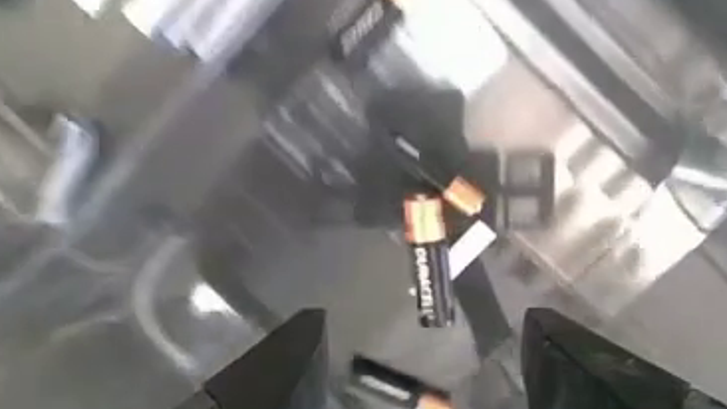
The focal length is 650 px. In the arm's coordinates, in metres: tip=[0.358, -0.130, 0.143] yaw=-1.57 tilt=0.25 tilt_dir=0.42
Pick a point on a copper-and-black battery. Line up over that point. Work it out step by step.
Copper-and-black battery: at (422, 205)
Where the gripper would land: (422, 230)
Error right in the picture ≈ -0.001 m
Error up in the picture ≈ 0.010 m
Picture right, in the arm's axes = (cos(yaw), sin(yaw)) = (cos(-1.57), sin(-1.57)) = (0.001, -1.000)
Picture up, in the arm's axes = (-sin(yaw), cos(yaw)) = (1.000, 0.001)
Move = error right × picture right + error up × picture up = -0.001 × (0.001, -1.000) + 0.010 × (1.000, 0.001) = (0.010, 0.001) m
Target = tip + move = (0.358, -0.130) + (0.010, 0.001) = (0.368, -0.129) m
Length of the move = √(0.010² + 0.001²) = 0.010 m
Lined up before the move (within 0.02 m)? 0.010 < 0.02, so yes
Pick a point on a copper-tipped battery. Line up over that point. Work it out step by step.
Copper-tipped battery: at (386, 384)
Where the gripper would land: (422, 230)
Error right in the picture ≈ -0.014 m
Error up in the picture ≈ -0.064 m
Picture right, in the arm's axes = (cos(yaw), sin(yaw)) = (cos(-1.57), sin(-1.57)) = (0.001, -1.000)
Picture up, in the arm's axes = (-sin(yaw), cos(yaw)) = (1.000, 0.001)
Move = error right × picture right + error up × picture up = -0.014 × (0.001, -1.000) + (-0.064) × (1.000, 0.001) = (-0.064, 0.014) m
Target = tip + move = (0.358, -0.130) + (-0.064, 0.014) = (0.294, -0.116) m
Length of the move = √((-0.064)² + 0.014²) = 0.066 m
Lined up before the move (within 0.02 m)? 0.066 ≥ 0.02, so no
